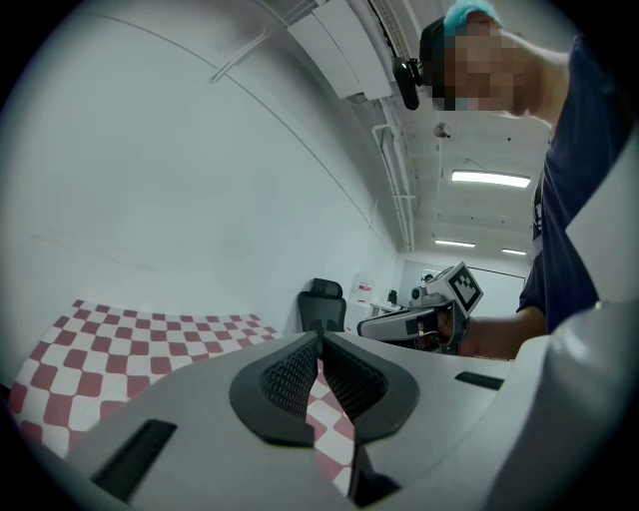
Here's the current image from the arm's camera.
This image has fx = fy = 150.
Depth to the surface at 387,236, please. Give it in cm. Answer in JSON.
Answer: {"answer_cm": 229.0}
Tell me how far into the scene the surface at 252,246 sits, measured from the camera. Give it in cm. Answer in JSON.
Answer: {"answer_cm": 83.7}
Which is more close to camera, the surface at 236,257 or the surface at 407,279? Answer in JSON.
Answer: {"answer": "surface at 236,257"}
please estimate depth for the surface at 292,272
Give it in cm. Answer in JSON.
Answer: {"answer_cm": 108.0}
